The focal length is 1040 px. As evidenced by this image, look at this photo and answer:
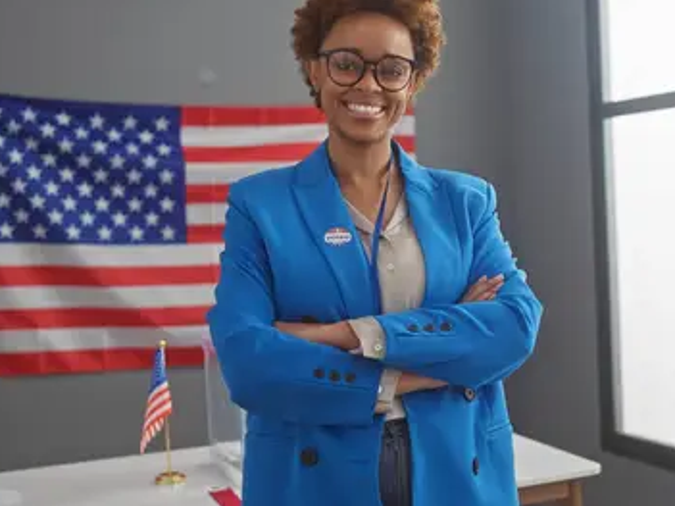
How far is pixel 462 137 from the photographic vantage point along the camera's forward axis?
4.22 metres

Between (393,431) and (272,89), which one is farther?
(272,89)

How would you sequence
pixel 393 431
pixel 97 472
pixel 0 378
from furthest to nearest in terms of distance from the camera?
1. pixel 0 378
2. pixel 97 472
3. pixel 393 431

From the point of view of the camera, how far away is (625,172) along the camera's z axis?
3.74 m

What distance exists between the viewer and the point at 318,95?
5.95 ft

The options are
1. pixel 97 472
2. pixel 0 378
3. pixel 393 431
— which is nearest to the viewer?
pixel 393 431

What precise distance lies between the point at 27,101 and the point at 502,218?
72.9 inches

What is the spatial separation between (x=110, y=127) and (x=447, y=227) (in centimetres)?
216

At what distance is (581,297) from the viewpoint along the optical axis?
12.7 feet

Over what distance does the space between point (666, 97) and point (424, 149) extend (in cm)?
105

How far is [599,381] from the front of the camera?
380 cm

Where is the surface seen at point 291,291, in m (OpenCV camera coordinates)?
(-0.07, 0.06, 1.71)

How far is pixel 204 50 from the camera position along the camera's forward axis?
3806mm

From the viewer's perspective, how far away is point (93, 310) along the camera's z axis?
367cm

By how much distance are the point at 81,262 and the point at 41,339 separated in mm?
290

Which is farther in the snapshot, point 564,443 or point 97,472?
point 564,443

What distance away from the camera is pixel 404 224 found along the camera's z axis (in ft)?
5.82

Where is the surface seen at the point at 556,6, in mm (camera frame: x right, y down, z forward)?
(836, -940, 3946)

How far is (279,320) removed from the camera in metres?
1.76

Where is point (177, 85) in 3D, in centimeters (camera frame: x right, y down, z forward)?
(-56, -59, 377)

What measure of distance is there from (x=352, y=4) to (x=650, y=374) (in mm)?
2382

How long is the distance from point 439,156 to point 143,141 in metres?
1.19

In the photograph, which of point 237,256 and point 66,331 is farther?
point 66,331
